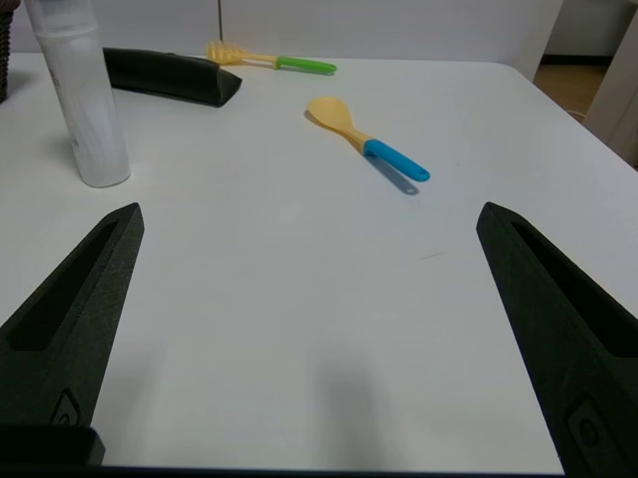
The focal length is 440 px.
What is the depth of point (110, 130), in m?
0.352
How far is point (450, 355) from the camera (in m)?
0.244
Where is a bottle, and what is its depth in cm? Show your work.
Location: (69, 71)
Edge pixels: (57, 90), (107, 74)
Span in the image = √((107 − 57)² + (90 − 74)²) = 52 px
Real span ≈ 3.8 cm
Depth = focal length × real span / span in the image = 440 × 3.8 / 52 = 32.2 cm
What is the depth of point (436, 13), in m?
0.595
